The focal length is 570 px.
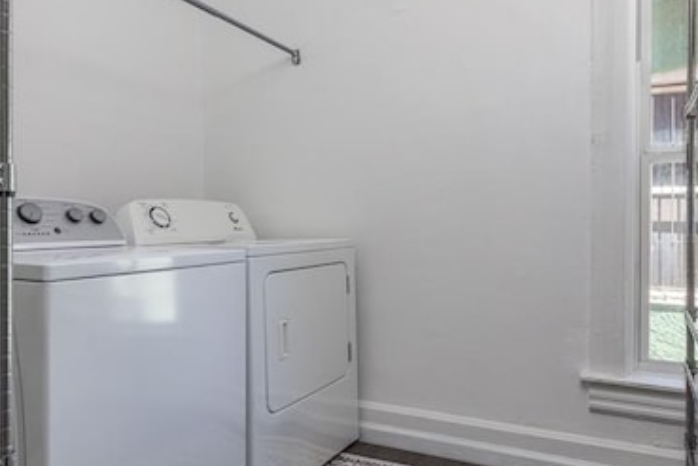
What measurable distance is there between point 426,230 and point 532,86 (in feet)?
2.00

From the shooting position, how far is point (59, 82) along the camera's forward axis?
2.01m

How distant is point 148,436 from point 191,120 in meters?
1.60

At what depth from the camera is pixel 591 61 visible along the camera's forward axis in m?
1.84

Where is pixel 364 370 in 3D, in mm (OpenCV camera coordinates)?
(58, 530, 2213)

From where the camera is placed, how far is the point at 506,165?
1.96 m

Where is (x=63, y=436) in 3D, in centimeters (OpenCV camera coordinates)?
(-57, 40, 113)

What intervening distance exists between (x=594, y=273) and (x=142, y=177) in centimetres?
174

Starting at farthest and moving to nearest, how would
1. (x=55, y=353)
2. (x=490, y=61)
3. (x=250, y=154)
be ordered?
(x=250, y=154)
(x=490, y=61)
(x=55, y=353)

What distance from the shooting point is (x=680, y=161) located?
1.84 m

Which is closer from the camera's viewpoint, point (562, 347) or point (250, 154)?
point (562, 347)

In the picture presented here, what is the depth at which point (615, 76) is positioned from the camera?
5.95ft

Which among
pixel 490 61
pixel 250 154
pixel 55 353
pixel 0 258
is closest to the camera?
pixel 0 258

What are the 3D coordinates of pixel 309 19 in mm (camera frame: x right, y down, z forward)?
(-162, -866, 2311)

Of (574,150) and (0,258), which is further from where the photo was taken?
(574,150)

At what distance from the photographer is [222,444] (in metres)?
1.52

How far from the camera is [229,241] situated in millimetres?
2122

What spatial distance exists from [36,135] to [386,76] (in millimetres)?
1258

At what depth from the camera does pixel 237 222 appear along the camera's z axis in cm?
223

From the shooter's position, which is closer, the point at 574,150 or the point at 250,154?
the point at 574,150

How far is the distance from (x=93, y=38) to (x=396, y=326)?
5.16 feet

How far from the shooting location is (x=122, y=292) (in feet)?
4.10

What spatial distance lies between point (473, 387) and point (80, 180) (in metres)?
1.61
